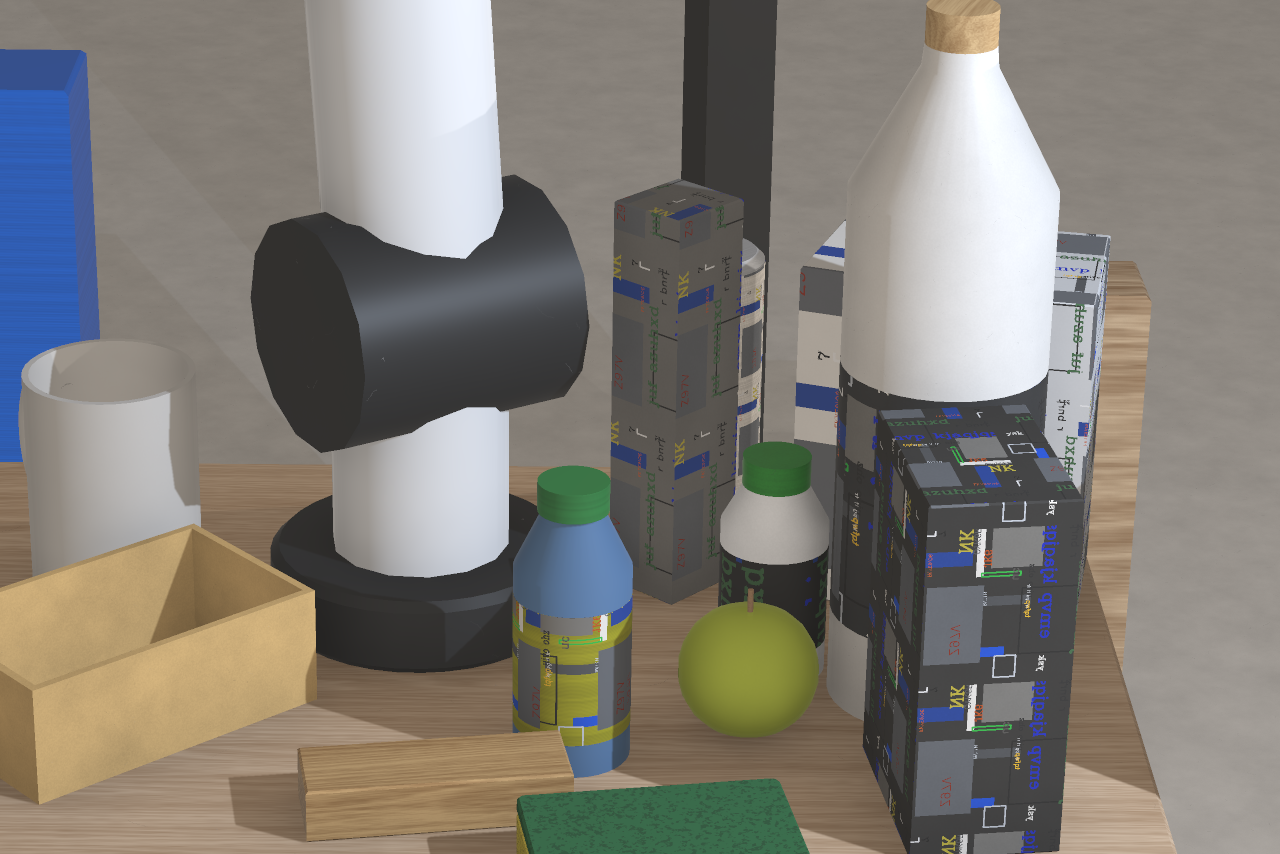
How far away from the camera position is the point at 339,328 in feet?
4.960

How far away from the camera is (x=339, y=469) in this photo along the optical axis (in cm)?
157.9

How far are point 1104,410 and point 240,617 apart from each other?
5.559 feet

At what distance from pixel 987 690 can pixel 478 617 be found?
0.865ft

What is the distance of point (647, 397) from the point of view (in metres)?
1.604

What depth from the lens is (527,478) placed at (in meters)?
1.761

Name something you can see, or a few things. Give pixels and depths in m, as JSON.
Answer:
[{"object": "bottle", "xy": [777, 538], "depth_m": 1.533}]

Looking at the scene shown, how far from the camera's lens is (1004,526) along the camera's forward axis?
1371mm

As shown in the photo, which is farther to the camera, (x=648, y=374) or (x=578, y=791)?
(x=648, y=374)

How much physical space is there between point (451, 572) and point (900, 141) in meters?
0.295

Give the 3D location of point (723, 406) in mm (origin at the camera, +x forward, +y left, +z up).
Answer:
(1620, -38, 9)

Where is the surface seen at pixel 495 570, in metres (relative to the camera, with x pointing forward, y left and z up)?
(1.584, 0.064, -0.064)

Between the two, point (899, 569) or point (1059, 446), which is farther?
point (1059, 446)

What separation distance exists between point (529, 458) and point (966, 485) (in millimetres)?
2382

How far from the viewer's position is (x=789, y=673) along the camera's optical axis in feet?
4.891

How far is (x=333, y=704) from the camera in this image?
154.0 cm

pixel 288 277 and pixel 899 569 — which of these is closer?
pixel 899 569

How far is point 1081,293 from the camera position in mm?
1559
